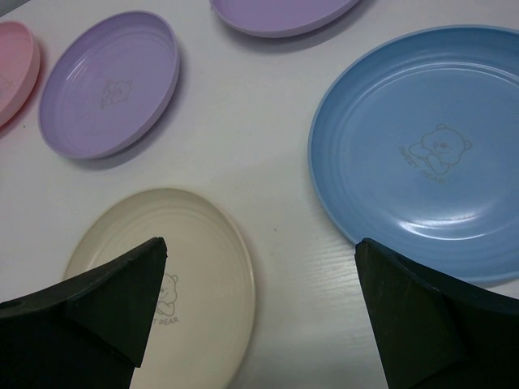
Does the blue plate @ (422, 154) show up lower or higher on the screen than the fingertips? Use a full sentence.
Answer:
The blue plate @ (422, 154) is higher in the picture.
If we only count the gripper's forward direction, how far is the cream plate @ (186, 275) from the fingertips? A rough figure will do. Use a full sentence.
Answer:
The axial distance from the jaws to the cream plate @ (186, 275) is 0.05 m.
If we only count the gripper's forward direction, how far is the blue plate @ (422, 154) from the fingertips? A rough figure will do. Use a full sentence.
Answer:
For the fingertips to be even with the blue plate @ (422, 154), the arm must advance 0.11 m.
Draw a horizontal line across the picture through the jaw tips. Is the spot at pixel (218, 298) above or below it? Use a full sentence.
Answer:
The spot at pixel (218, 298) appears below the jaw tips in the picture.
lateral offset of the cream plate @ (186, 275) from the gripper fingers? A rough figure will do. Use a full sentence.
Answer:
To be in line with the cream plate @ (186, 275), the fingertips should slide 0.07 m left.
